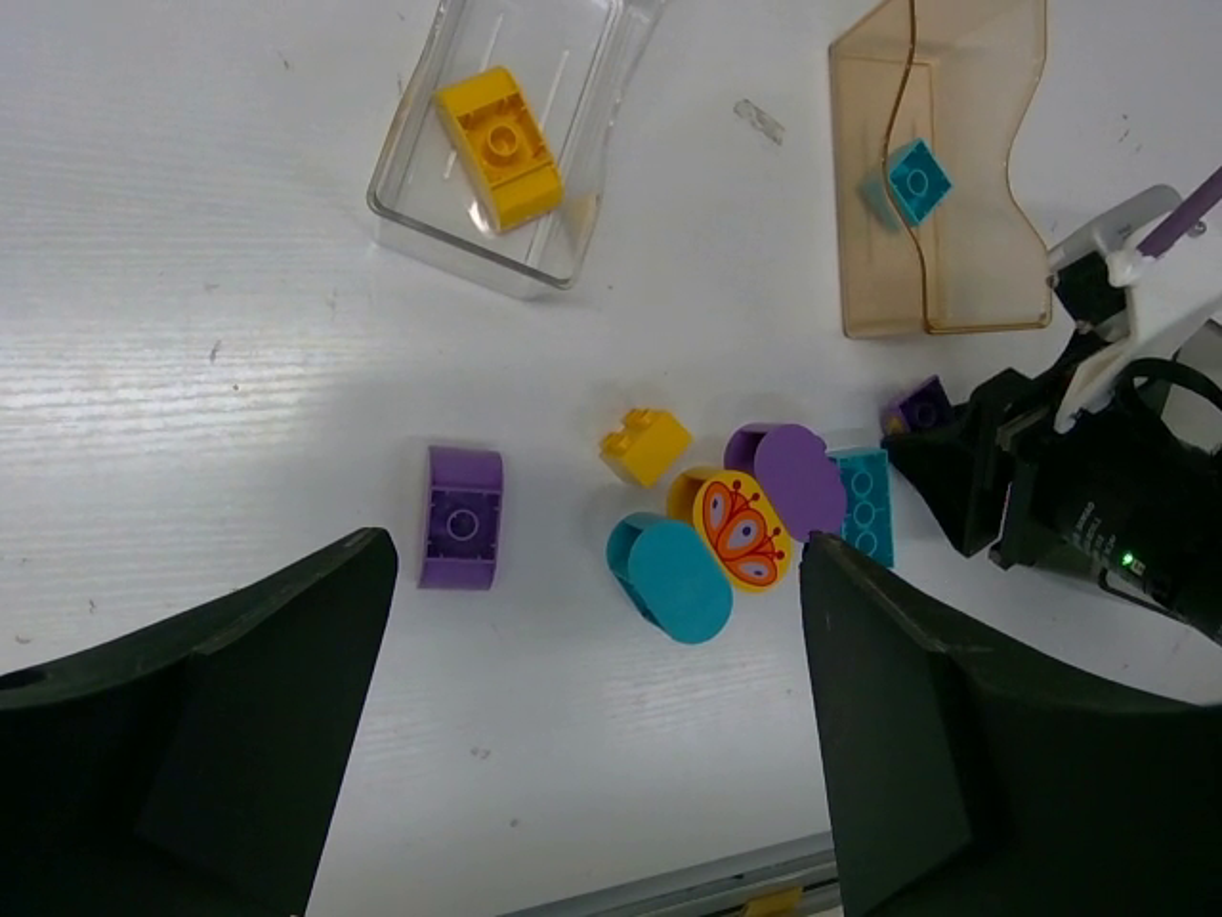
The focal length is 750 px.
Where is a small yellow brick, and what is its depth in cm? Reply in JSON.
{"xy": [648, 446], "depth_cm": 33.5}
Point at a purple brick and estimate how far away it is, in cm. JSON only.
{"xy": [463, 518], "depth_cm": 32.0}
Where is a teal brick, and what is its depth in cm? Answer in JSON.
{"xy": [911, 176], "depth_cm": 38.7}
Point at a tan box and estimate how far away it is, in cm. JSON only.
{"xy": [993, 251], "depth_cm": 43.2}
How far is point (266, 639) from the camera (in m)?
0.10
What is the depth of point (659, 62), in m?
0.36
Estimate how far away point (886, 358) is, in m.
0.41
